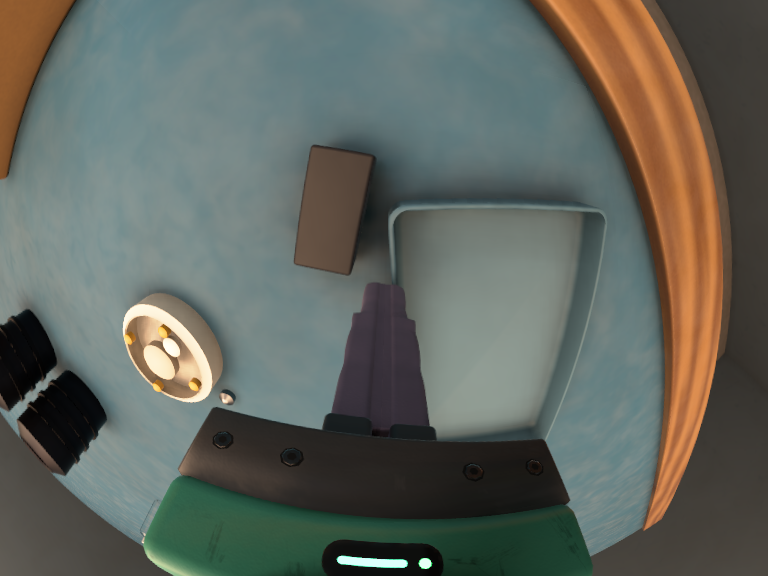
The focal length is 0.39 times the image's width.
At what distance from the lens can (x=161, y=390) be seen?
219 mm

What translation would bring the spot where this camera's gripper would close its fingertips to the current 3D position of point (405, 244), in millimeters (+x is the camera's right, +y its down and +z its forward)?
(14, -32, 18)

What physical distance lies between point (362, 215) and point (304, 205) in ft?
0.103

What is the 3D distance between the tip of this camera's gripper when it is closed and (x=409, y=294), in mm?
36

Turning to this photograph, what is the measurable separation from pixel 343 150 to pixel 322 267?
0.212ft

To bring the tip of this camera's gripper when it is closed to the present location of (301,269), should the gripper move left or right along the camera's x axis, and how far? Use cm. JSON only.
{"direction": "left", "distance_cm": 5.6}

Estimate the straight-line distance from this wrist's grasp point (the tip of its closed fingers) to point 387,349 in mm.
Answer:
63

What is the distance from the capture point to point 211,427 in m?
0.052

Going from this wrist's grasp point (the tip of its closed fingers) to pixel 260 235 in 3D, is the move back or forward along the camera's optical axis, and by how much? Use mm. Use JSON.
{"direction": "forward", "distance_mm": 19}

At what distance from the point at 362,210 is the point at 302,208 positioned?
0.106ft

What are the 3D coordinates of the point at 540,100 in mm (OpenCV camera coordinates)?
(101, -121, 148)

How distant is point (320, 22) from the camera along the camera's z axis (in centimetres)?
13.1

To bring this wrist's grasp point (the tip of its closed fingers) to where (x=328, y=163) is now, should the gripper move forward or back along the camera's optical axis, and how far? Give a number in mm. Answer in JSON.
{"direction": "back", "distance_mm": 27}

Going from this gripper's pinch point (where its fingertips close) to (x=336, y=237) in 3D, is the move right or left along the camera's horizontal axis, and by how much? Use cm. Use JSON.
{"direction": "left", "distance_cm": 2.5}

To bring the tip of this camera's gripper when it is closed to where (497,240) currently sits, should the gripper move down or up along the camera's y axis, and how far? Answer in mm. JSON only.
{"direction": "up", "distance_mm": 36}

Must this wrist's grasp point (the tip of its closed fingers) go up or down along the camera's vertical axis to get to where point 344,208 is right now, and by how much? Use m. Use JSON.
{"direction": "up", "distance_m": 0.047}

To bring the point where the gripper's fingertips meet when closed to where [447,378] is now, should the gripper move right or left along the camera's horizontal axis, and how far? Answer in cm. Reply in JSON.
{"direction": "right", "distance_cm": 5.1}

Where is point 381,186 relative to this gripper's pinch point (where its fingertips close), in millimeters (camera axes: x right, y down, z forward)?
(-1, -67, 7)

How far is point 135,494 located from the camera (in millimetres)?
439

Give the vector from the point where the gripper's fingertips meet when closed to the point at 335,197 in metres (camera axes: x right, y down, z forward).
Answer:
(-0.025, -0.052, -0.019)
